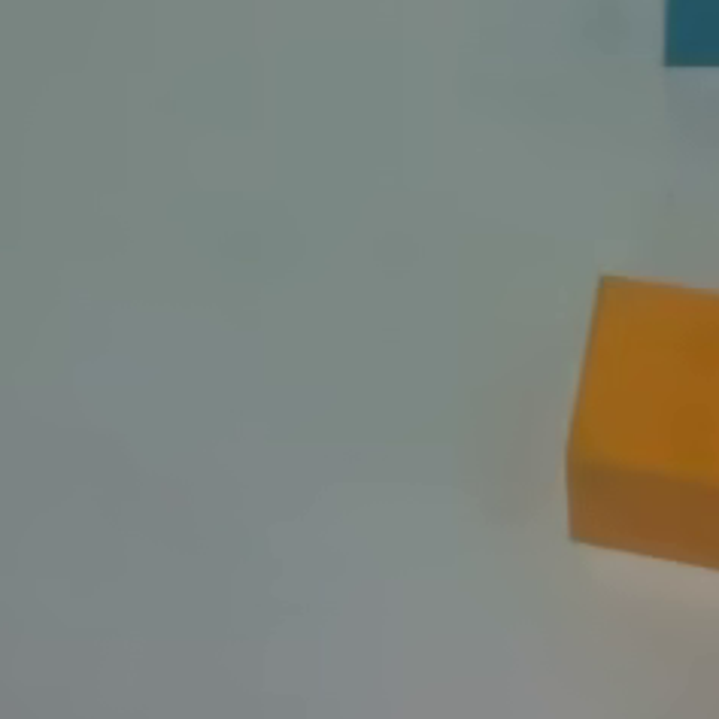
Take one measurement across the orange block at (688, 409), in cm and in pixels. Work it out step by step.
Physical size ≈ 5.3 cm
Endpoints: (667, 557), (705, 293)
Apparent size = √((705 − 667)² + (557 − 293)²) = 267 px
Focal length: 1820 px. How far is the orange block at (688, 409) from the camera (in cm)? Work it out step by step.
Depth = focal length × physical size / apparent size = 1820 × 5.3 / 267 = 36.1 cm
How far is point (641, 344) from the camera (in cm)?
35.6
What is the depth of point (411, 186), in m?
0.43
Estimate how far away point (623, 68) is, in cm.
44.6
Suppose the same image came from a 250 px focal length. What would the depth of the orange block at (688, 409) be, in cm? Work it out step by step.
Depth = focal length × physical size / apparent size = 250 × 5.3 / 267 = 5.0 cm
